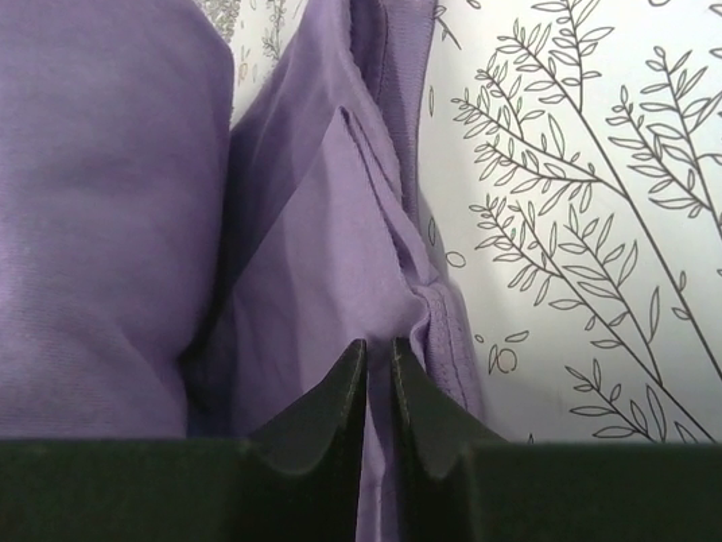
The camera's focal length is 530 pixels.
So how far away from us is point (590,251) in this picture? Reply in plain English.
Point (590,251) appears at a camera distance of 0.108 meters.

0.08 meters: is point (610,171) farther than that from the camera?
yes

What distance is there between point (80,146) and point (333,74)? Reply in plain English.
The estimated distance from point (333,74) to point (80,146) is 0.075 meters.

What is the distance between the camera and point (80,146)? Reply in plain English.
The range from the camera to point (80,146) is 0.120 meters.

